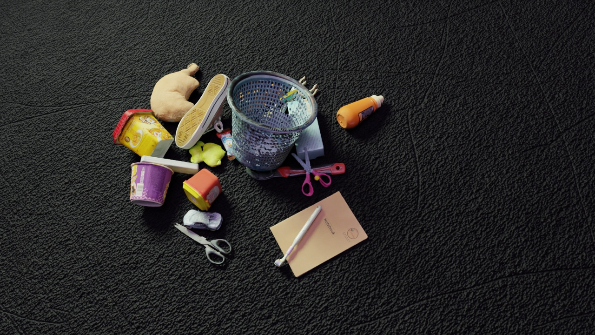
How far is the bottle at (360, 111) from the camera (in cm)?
120.9
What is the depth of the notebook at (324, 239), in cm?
109.0
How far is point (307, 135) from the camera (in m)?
1.172
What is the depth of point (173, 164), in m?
1.139
